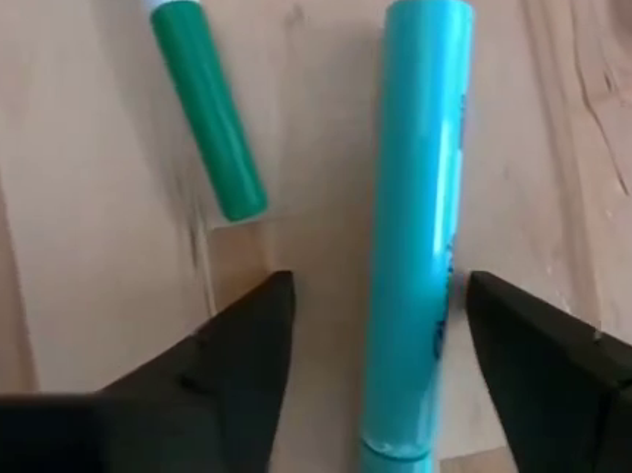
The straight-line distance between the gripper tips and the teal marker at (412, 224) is 4cm.
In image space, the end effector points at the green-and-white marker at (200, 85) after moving up.
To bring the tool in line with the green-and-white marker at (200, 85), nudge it left.
